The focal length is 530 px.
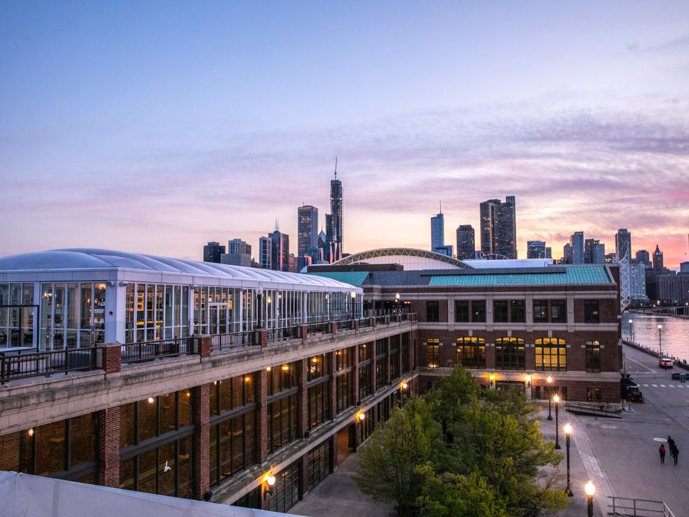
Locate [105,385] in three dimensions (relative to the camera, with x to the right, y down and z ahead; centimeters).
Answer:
(-710, 377, 1562)

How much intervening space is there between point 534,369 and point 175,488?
4870 centimetres

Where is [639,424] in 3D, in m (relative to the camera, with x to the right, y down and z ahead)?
(26.59, 14.95, 48.79)

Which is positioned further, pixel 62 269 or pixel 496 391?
pixel 496 391

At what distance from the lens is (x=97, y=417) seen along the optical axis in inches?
618

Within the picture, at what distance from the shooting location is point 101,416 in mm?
15685

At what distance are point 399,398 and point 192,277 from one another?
32.2 m

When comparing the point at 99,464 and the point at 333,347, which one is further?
the point at 333,347

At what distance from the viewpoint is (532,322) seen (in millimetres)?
60137

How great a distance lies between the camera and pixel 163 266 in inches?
1022

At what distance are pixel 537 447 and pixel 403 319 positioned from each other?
3320 cm

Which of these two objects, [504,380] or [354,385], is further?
[504,380]

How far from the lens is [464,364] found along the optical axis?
203 ft

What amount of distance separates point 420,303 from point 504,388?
864 inches

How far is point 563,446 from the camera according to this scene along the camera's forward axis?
41733 mm

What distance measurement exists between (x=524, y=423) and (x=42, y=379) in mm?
22270

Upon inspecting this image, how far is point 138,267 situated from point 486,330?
4605 cm

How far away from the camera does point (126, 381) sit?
1646cm

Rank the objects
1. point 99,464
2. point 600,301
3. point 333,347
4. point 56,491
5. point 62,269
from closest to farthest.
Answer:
point 56,491
point 99,464
point 62,269
point 333,347
point 600,301

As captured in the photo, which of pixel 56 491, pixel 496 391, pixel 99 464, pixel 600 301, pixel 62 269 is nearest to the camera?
pixel 56 491

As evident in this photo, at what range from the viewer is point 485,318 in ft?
204

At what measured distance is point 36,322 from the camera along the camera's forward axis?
63.8ft

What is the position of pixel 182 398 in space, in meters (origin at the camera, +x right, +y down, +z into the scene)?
(-6.09, 5.28, 19.84)
